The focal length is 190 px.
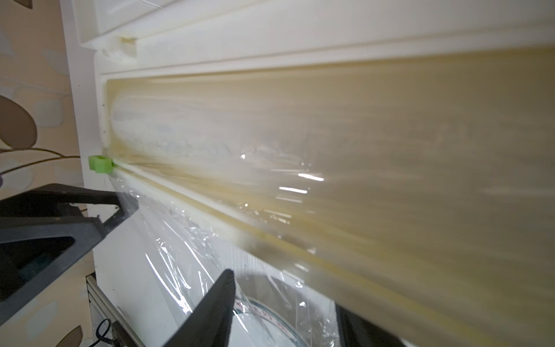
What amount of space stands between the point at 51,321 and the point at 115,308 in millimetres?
245

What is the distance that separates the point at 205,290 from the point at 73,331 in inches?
27.87

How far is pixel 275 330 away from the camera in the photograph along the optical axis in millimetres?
180

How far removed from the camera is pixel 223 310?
0.260 ft

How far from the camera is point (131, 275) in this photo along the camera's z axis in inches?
14.72

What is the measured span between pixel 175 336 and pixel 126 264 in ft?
1.44

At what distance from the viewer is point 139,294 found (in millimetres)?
364

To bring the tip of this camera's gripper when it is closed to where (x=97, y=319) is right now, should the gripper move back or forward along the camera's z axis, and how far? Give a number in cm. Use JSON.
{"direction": "forward", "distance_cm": 44.8}

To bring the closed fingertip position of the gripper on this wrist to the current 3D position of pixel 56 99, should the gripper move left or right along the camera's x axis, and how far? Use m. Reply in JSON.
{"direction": "left", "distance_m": 0.565}

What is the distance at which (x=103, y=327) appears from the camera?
465 mm

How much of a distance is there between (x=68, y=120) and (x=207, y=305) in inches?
27.88

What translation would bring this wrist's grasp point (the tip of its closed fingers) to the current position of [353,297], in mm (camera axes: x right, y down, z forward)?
(28, -5, -21)

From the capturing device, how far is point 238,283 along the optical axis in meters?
0.19

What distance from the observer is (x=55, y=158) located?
50.2cm

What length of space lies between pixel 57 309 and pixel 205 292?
2.159 feet

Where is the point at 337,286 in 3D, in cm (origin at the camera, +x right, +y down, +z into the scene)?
(3.7, 6.9, 12.4)

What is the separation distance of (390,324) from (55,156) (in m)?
0.76

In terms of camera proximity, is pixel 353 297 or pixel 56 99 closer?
pixel 353 297

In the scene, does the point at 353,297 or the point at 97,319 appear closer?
the point at 353,297

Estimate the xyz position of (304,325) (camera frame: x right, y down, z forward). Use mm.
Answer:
(21, 121, 163)

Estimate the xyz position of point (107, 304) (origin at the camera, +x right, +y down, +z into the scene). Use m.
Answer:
(-0.435, 0.313, 0.489)

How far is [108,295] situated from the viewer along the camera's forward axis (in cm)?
48.4

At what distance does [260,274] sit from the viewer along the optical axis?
180 millimetres
